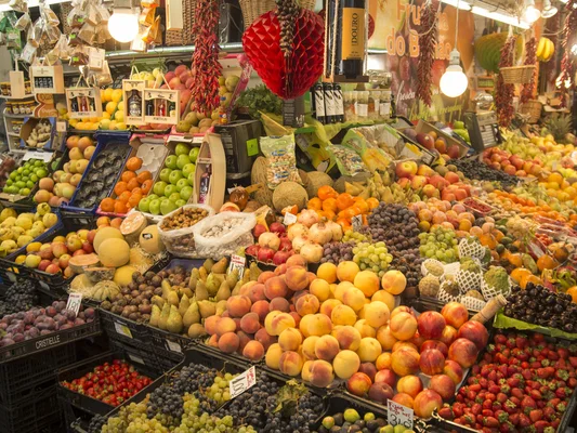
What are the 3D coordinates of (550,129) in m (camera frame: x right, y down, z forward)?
(4.51, -1.50, 9.12)

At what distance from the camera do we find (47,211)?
4.94 m

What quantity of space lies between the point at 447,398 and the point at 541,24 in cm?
1012

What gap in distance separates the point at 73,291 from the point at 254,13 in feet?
7.82

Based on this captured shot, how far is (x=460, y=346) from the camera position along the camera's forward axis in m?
2.45

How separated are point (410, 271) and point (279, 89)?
58.0 inches

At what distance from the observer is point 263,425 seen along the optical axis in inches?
91.9

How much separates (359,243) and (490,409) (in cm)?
125

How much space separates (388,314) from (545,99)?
30.0 feet

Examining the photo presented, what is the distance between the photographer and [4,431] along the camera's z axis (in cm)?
326

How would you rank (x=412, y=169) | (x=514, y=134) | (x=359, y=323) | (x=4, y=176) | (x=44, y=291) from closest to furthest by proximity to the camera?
(x=359, y=323) → (x=44, y=291) → (x=412, y=169) → (x=4, y=176) → (x=514, y=134)

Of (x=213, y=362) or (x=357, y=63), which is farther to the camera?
(x=213, y=362)

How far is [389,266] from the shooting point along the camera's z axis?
3.01 metres

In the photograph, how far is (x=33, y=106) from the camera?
6069mm

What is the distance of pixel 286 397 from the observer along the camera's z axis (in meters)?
2.44

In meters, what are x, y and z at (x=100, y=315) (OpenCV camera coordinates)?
(-1.28, 0.68, 3.55)

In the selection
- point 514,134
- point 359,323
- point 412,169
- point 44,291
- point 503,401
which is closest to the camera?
point 503,401

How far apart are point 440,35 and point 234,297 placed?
6.65 meters

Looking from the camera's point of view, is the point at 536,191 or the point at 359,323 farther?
the point at 536,191

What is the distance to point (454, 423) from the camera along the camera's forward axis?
6.96 ft

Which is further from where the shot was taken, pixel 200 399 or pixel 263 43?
pixel 263 43

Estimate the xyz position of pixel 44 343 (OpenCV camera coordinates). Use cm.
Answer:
(-153, 80, 327)

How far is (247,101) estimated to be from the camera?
15.1 ft
